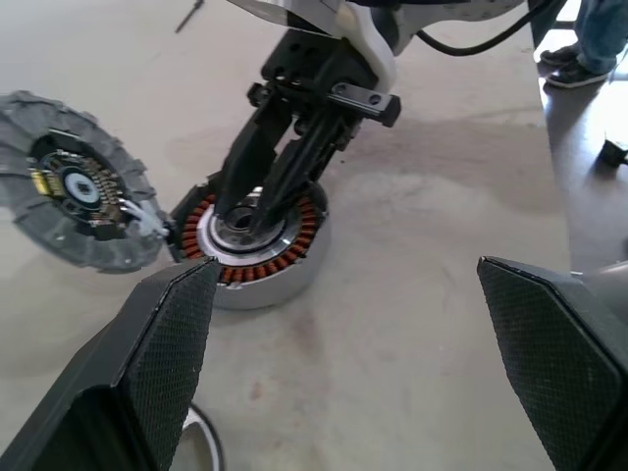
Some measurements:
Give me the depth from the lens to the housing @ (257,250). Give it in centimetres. Roughly 20.7 cm from the viewpoint.
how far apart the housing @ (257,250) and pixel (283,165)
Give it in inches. About 1.9 in apart.
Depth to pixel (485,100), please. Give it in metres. Roughly 0.324 m.
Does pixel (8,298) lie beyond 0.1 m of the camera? Yes
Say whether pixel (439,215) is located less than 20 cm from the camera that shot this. No
